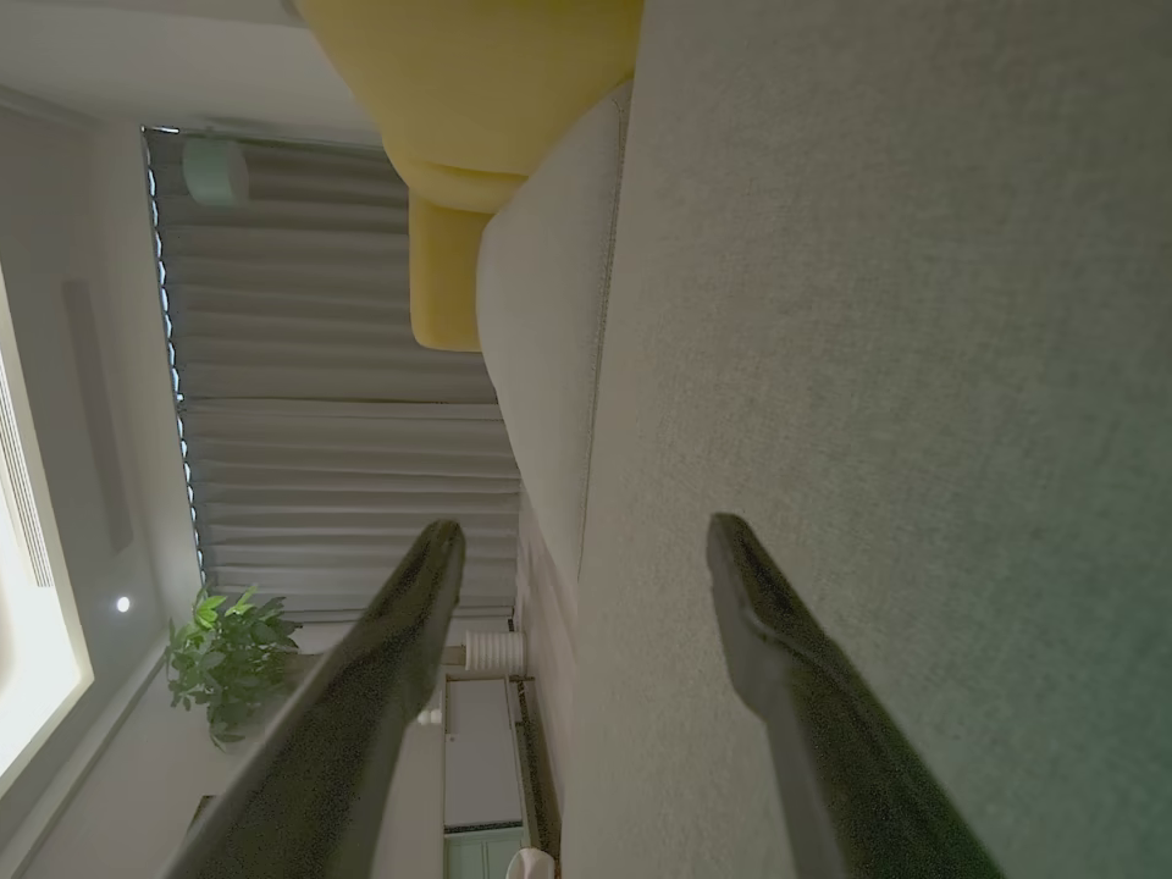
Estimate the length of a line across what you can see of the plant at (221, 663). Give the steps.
Actual size ≈ 74.1 cm
Opposite edges: (182, 705), (282, 600)
Size in the image = √((282 − 182)² + (705 − 600)²) = 145 px
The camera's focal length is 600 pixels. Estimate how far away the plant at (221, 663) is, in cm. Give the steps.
Depth = focal length × actual size ÷ size in the image = 600 × 74.1 ÷ 145 = 306.6 cm
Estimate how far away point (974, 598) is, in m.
0.116
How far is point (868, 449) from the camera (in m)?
0.144
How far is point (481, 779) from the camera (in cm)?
262.0
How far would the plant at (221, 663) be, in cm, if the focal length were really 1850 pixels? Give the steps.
Depth = focal length × actual size ÷ size in the image = 1850 × 74.1 ÷ 145 = 945.4 cm
